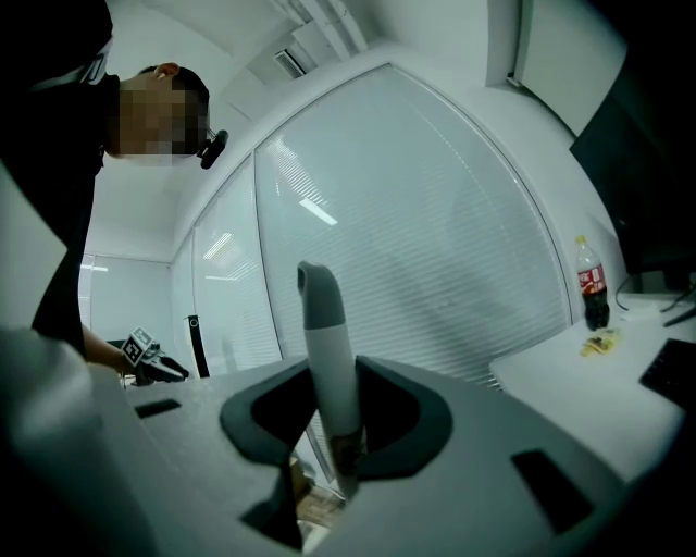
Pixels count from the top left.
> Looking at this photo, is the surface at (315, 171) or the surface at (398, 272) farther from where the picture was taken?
surface at (315, 171)
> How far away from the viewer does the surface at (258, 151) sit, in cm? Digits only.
94.5
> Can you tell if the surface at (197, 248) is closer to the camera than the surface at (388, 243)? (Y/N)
N
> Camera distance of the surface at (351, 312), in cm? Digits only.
60.2
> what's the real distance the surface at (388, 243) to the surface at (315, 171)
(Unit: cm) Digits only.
51.1
